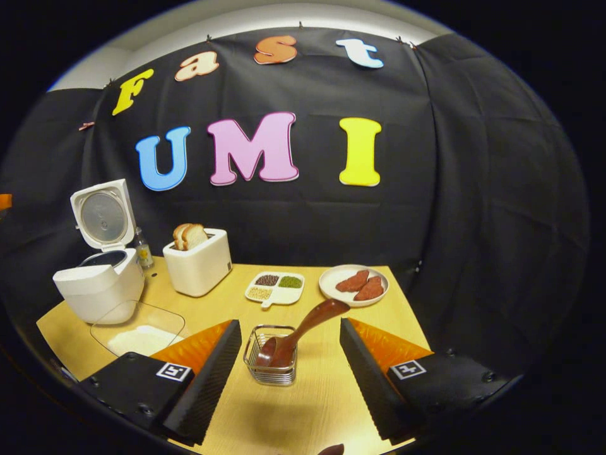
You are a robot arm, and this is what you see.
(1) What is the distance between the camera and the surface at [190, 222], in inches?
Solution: 30.9 in.
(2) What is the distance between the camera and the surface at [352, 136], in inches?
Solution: 26.5 in.
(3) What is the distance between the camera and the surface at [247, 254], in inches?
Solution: 32.1 in.
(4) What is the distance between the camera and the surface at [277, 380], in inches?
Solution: 9.2 in.
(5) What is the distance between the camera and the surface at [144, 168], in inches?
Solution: 28.0 in.
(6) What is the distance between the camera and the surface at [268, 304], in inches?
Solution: 18.6 in.
